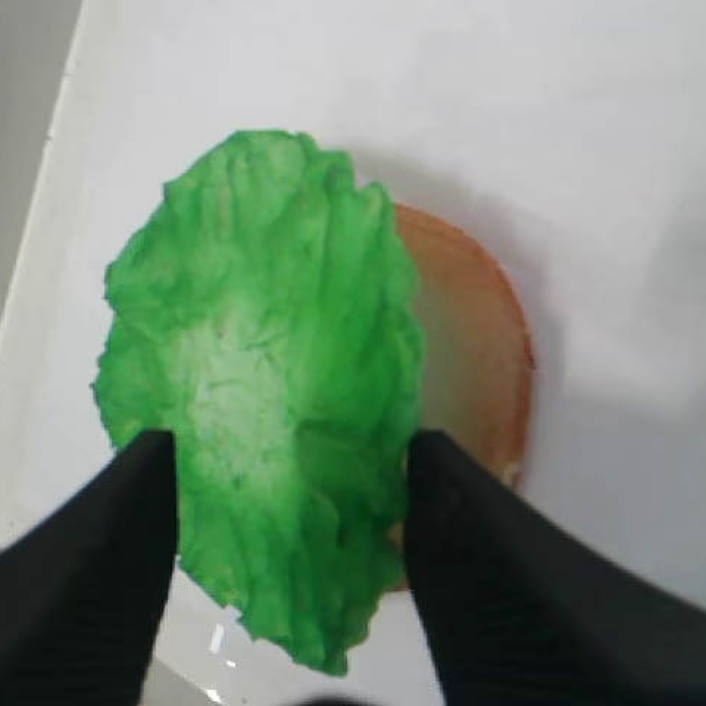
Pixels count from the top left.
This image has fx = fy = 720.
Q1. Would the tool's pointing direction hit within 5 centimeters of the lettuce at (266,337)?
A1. Yes

